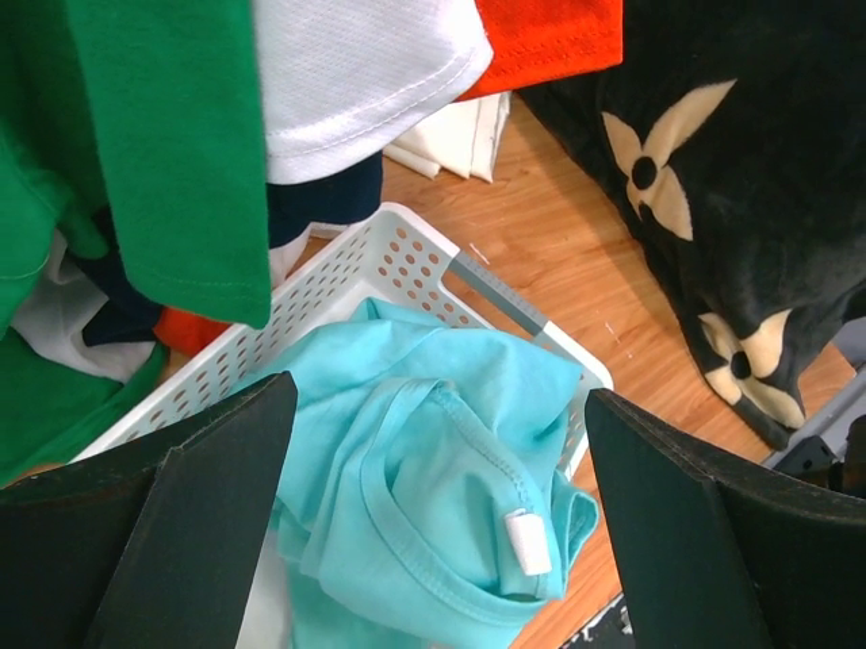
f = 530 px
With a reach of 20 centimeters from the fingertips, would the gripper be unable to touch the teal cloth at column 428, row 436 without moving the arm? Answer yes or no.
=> No
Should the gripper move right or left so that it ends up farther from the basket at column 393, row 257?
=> Right
